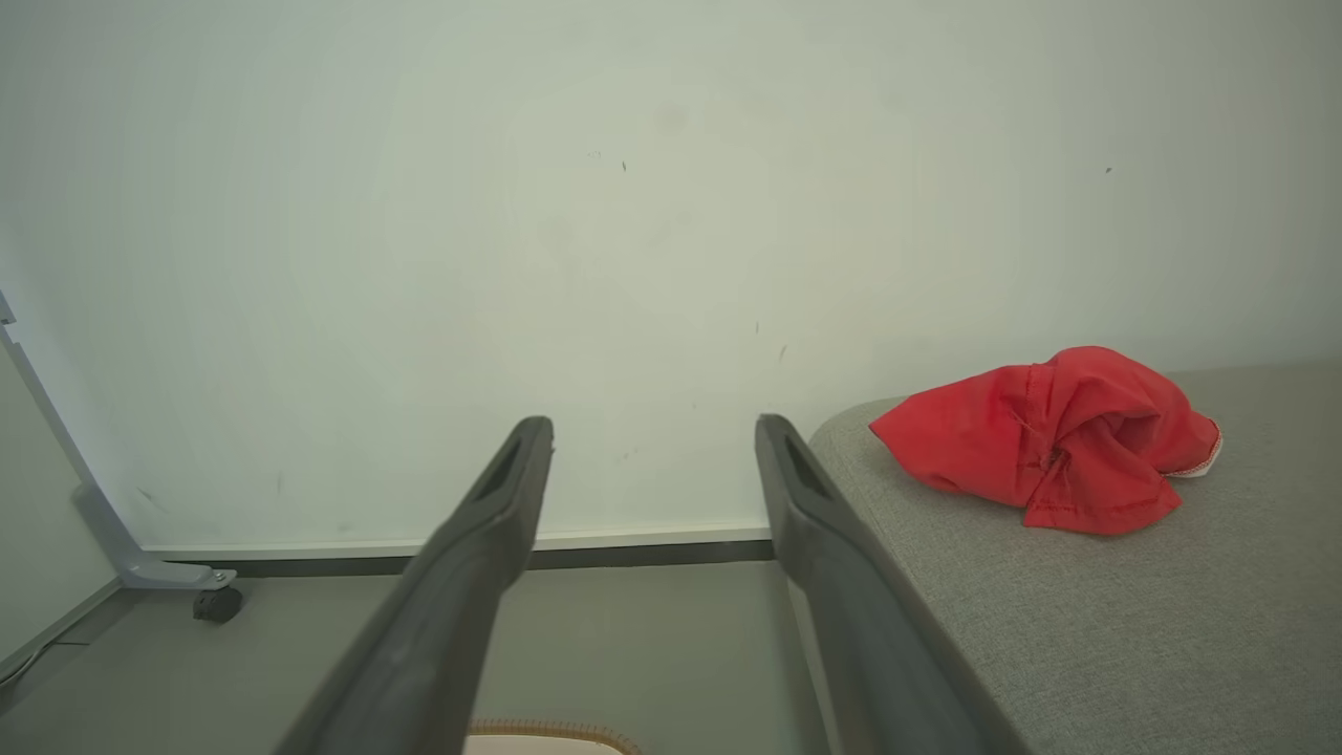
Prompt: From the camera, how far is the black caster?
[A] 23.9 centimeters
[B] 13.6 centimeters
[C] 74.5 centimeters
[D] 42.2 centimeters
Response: [C] 74.5 centimeters

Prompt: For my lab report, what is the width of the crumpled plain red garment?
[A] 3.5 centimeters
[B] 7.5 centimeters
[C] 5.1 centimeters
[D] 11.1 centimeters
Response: [D] 11.1 centimeters

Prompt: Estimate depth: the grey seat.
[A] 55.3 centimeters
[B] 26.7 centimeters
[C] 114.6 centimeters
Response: [B] 26.7 centimeters

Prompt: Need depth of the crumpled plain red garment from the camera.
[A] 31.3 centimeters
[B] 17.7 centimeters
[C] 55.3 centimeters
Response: [A] 31.3 centimeters

